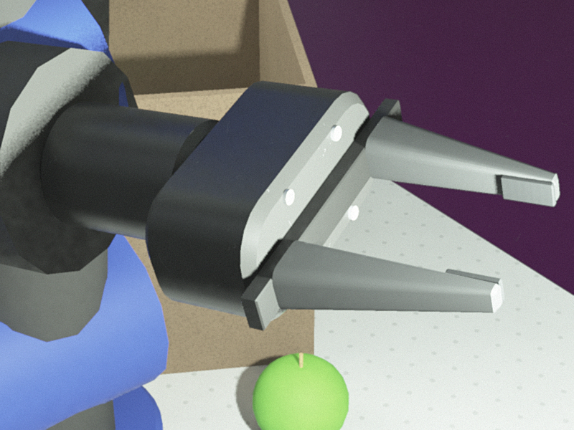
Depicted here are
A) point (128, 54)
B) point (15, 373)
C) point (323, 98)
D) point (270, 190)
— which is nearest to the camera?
point (270, 190)

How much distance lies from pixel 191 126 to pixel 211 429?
0.474 m

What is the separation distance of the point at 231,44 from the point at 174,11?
5.5cm

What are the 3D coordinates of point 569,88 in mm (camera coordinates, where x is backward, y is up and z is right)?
(-3333, 322, 717)

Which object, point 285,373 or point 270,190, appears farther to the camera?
point 285,373

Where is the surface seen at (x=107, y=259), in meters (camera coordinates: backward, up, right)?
(-0.770, -0.026, -0.105)

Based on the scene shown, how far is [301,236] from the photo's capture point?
40.9cm

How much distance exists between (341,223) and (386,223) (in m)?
0.649

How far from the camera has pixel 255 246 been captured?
1.303 feet

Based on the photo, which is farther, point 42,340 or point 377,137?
point 42,340

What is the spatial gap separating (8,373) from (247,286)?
357 millimetres

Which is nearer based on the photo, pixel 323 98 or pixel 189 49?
pixel 323 98

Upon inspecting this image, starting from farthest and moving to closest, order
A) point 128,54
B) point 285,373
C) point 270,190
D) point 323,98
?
point 128,54
point 285,373
point 323,98
point 270,190

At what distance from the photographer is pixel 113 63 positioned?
0.488 meters

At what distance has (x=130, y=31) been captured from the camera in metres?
1.057

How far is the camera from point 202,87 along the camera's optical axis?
1.094 metres

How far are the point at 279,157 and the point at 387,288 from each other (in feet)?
0.195

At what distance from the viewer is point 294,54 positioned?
869mm

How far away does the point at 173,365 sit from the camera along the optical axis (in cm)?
92.5

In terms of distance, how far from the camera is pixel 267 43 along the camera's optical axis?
1018 millimetres

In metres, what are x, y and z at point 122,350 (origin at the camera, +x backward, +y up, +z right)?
(-0.764, -0.079, -0.096)

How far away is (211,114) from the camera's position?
821 millimetres

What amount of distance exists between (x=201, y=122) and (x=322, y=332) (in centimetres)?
54.3
